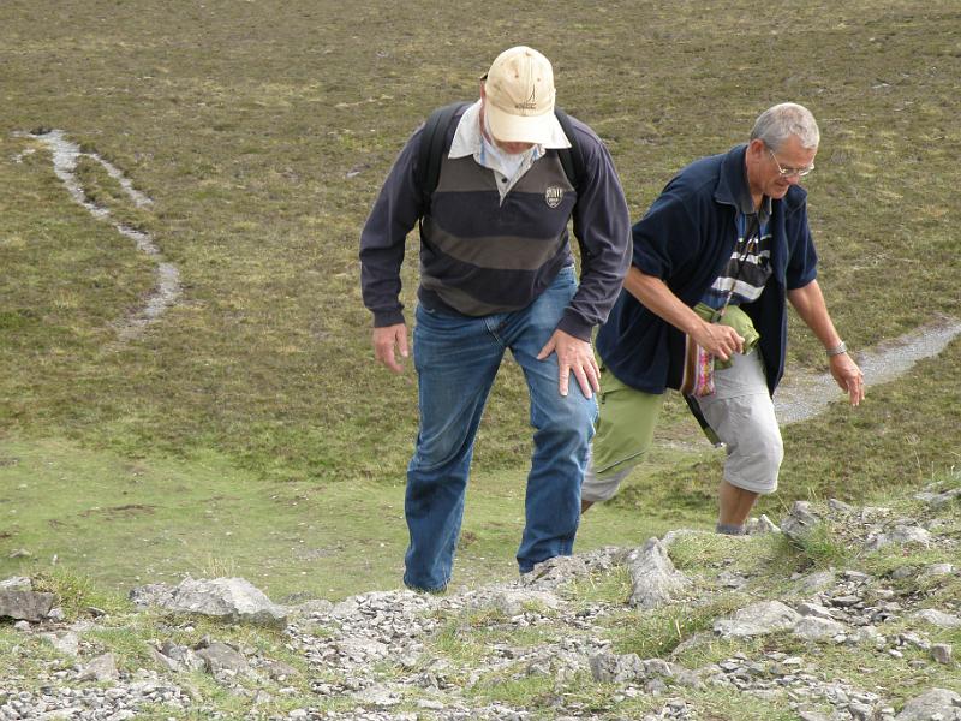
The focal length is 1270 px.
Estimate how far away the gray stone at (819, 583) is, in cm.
554.7
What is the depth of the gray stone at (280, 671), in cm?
499.2
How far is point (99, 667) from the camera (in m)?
4.594
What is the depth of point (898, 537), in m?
5.859
